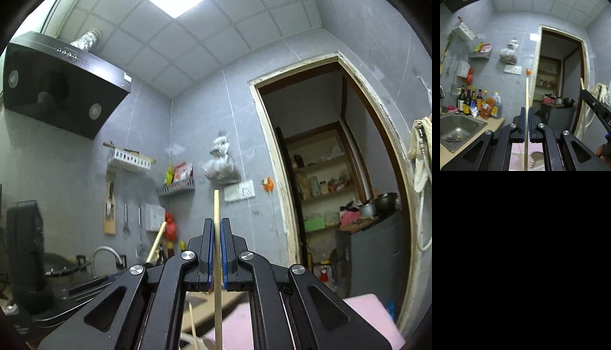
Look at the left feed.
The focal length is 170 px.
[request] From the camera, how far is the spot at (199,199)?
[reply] ~101.9 cm.
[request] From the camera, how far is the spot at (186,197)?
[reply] ~108.2 cm.
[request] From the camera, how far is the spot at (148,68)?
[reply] ~111.3 cm.
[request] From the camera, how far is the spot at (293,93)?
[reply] ~150.0 cm.
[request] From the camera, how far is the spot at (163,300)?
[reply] ~4.8 cm.
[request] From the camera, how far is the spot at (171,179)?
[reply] ~107.3 cm.
